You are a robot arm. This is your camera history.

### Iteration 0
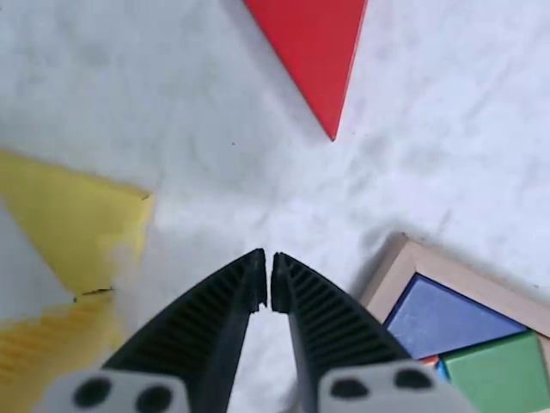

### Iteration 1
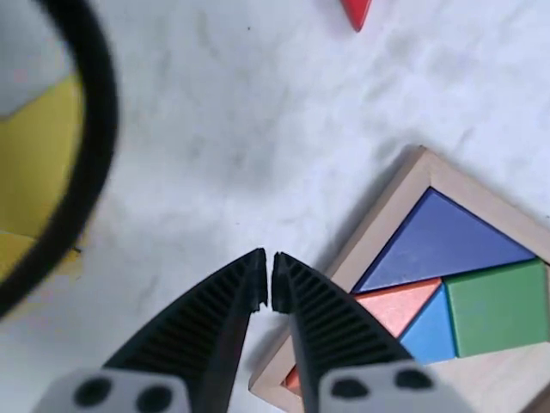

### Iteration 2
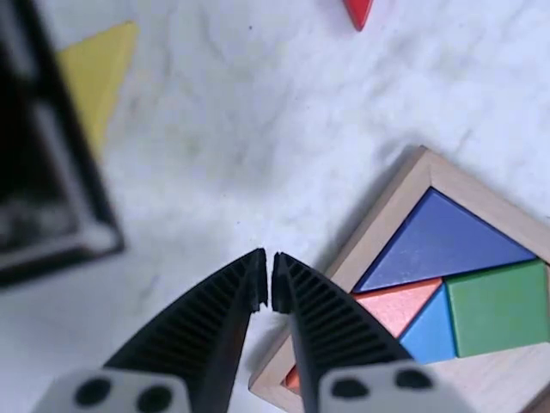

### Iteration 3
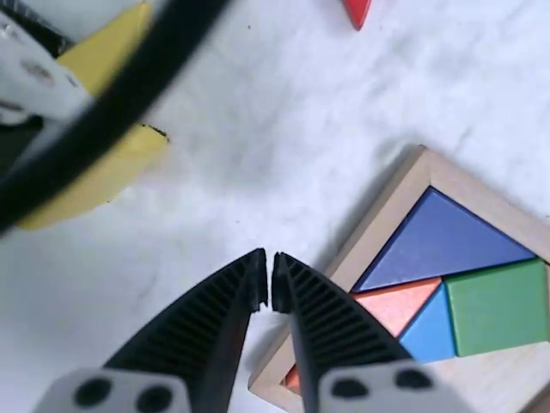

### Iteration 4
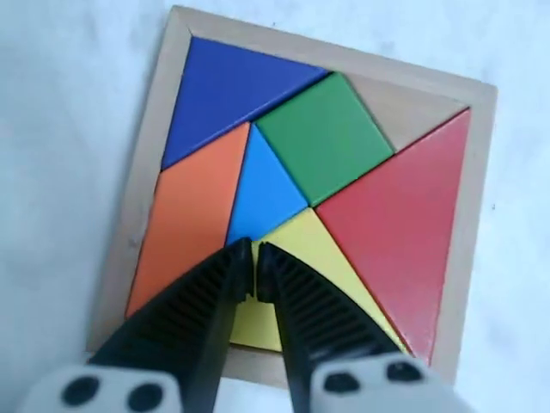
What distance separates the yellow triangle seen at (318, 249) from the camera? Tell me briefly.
That's 137 mm.

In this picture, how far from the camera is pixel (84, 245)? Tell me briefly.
I'd say 132 mm.

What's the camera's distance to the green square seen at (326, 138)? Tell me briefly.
The camera is 139 mm from the green square seen at (326, 138).

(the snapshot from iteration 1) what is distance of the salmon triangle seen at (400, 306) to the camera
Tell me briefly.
147 mm or so.

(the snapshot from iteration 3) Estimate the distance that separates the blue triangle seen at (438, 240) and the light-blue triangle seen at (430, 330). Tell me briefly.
Straight line: 37 mm.

